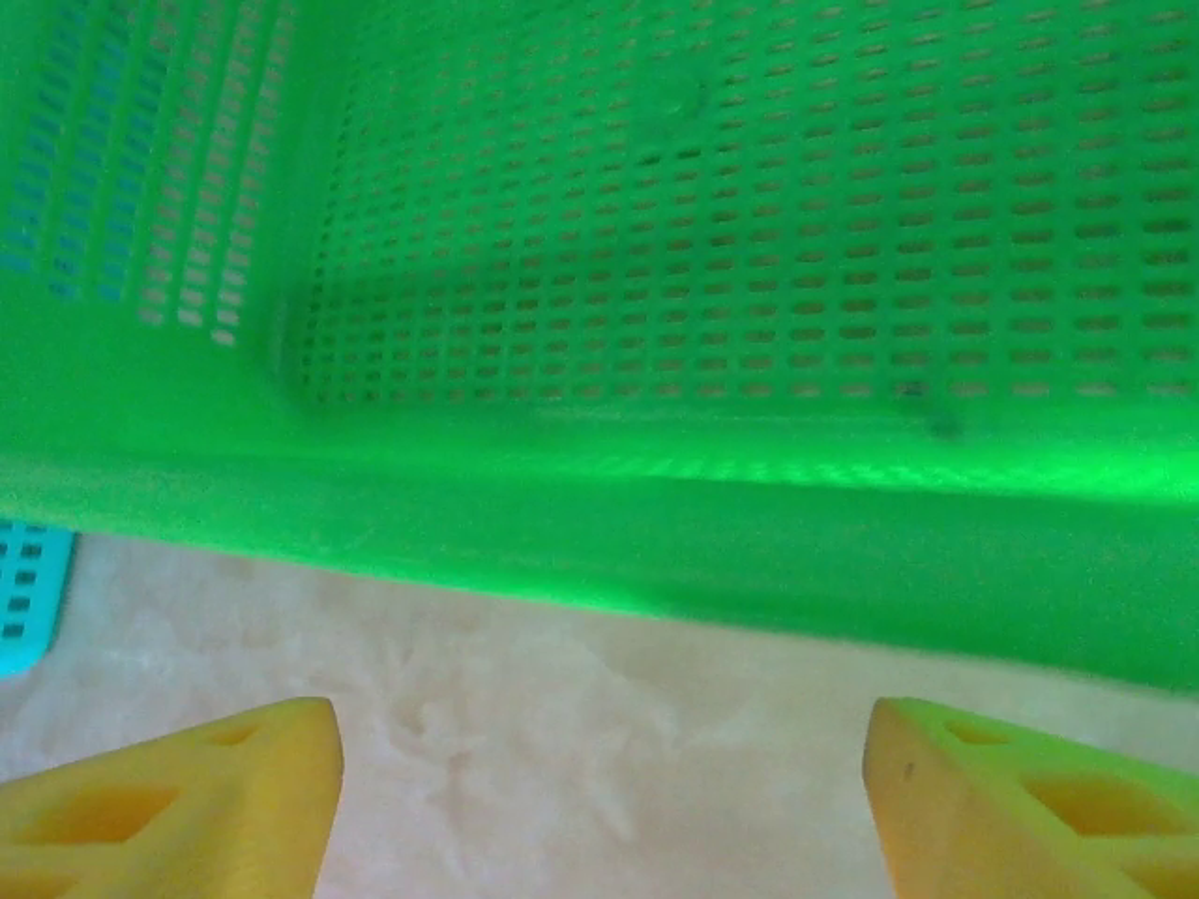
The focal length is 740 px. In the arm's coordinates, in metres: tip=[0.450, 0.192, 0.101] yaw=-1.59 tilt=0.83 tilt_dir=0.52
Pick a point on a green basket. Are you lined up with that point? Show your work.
Green basket: pixel (772, 313)
Spot straight below the gripper: (789, 690)
Gap right in the picture ≈ 0.003 m
Gap up in the picture ≈ 0.090 m
Picture right, in the arm's axes = (cos(yaw), sin(yaw)) = (cos(-1.59), sin(-1.59)) = (-0.019, -1.000)
Picture up, in the arm's axes = (-sin(yaw), cos(yaw)) = (1.000, -0.019)
Move = gap right · picture right + gap up · picture up = 0.003 · (-0.019, -1.000) + 0.090 · (1.000, -0.019) = (0.090, -0.005) m
New position = tip + move = (0.450, 0.192) + (0.090, -0.005) = (0.540, 0.187) m
Distance to move = √(0.090² + (-0.005)²) = 0.090 m
Lined up (within 0.02 m)? 0.090 ≥ 0.02, so no
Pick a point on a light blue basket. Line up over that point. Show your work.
Light blue basket: pixel (34, 553)
Spot straight below the gripper: (789, 690)
Gap right in the picture ≈ -0.297 m
Gap up in the picture ≈ 0.044 m
Picture right, in the arm's axes = (cos(yaw), sin(yaw)) = (cos(-1.59), sin(-1.59)) = (-0.019, -1.000)
Picture up, in the arm's axes = (-sin(yaw), cos(yaw)) = (1.000, -0.019)
Move = gap right · picture right + gap up · picture up = -0.297 · (-0.019, -1.000) + 0.044 · (1.000, -0.019) = (0.050, 0.296) m
New position = tip + move = (0.450, 0.192) + (0.050, 0.296) = (0.500, 0.488) m
Distance to move = √(0.050² + 0.296²) = 0.300 m
Lined up already (within 0.02 m)? 0.300 ≥ 0.02, so no
